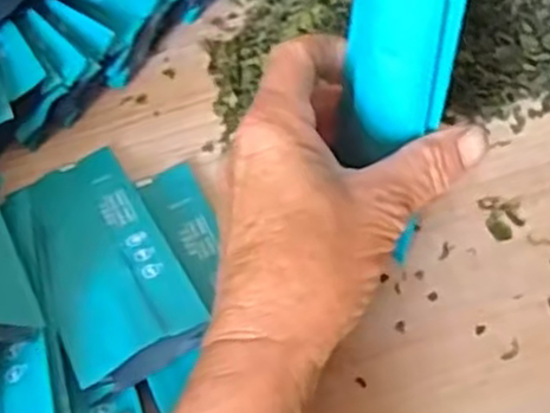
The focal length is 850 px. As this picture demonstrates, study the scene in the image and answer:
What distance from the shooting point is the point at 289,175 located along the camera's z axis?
289 mm

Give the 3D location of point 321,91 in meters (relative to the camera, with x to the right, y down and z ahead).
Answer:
(0.019, -0.047, 0.350)

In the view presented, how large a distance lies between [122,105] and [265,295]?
20.7cm

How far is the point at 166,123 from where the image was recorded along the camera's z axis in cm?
43.3

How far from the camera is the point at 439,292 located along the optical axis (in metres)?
0.35

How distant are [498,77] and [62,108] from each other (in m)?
0.22

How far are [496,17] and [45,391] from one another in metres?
0.27

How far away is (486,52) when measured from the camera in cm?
41.4

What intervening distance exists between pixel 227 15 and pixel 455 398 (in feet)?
0.84

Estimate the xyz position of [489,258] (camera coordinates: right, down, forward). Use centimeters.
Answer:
(9.2, 2.2, 36.2)

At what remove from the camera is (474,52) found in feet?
1.36

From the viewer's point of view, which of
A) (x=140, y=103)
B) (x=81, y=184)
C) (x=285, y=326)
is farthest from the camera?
(x=140, y=103)

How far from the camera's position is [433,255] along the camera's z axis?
36.6cm

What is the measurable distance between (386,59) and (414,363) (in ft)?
0.39

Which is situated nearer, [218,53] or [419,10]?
[419,10]

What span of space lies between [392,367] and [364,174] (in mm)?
84

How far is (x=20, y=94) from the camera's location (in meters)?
0.42

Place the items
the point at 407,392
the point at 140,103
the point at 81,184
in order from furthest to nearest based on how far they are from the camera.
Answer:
the point at 140,103 > the point at 81,184 > the point at 407,392

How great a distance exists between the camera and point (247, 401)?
25.7cm

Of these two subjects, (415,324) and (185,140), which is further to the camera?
(185,140)

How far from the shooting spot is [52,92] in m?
0.42

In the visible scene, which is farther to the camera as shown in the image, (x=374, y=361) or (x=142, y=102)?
(x=142, y=102)

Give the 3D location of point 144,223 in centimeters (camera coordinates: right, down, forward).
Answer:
(-5.7, 0.7, 37.9)
